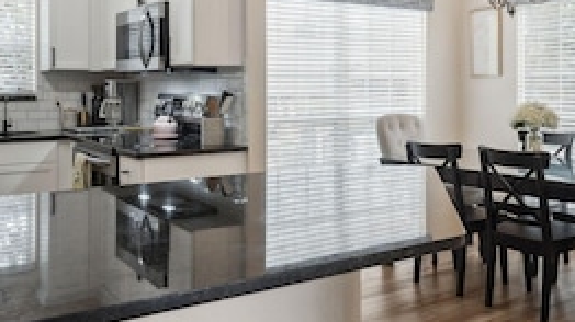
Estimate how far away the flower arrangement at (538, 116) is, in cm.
372.9
